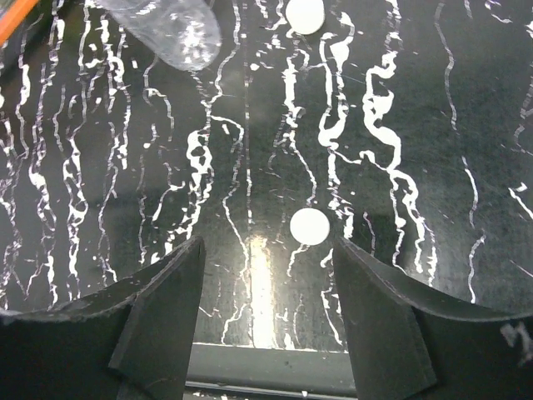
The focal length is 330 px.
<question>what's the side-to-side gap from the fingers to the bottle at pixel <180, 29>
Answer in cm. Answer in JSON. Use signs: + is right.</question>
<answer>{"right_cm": -7.2}</answer>
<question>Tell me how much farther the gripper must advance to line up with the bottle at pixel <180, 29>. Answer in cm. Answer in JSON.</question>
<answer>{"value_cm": 20.2}</answer>
